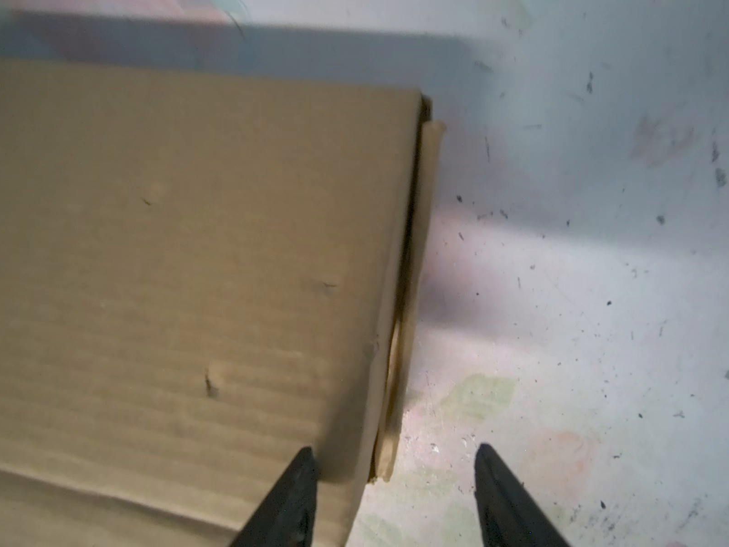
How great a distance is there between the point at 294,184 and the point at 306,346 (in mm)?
58

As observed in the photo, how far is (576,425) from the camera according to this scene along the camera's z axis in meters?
0.17

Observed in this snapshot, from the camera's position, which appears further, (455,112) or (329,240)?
(455,112)

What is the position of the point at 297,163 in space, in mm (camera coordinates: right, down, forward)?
(-25, -40, 126)

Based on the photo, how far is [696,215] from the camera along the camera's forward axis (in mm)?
151

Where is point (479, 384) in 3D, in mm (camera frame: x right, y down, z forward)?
(72, 65, 185)

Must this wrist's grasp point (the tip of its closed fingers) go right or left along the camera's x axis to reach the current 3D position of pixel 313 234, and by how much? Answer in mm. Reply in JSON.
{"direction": "left", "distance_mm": 26}

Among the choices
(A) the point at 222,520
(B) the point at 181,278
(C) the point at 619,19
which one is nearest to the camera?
(A) the point at 222,520

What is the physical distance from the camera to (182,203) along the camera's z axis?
5.10 inches

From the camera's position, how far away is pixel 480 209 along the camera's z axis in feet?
0.58

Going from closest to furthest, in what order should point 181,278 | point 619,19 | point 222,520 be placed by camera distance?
point 222,520 < point 181,278 < point 619,19

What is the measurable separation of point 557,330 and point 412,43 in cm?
17.5

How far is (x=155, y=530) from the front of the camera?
10.3cm

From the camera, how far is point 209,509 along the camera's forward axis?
101mm

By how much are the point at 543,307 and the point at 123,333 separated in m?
0.20

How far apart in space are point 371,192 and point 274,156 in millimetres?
42

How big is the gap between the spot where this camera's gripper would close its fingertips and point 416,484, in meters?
0.14

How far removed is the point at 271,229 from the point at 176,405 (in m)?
0.07

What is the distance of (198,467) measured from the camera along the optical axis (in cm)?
10.4

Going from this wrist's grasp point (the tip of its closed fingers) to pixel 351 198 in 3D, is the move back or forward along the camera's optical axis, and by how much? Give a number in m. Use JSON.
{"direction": "forward", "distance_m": 0.027}

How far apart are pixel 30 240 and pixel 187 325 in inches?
3.08

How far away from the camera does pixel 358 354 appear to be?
10.5 cm

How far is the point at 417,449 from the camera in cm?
19.8

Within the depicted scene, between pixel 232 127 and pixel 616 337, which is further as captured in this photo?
pixel 616 337

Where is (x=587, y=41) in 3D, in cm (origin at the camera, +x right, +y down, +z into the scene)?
(11.7, -11.4, 15.6)

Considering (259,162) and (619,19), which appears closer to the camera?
(259,162)

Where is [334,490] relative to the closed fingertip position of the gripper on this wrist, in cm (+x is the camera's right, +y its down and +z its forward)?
(-1.7, 1.0, 0.4)
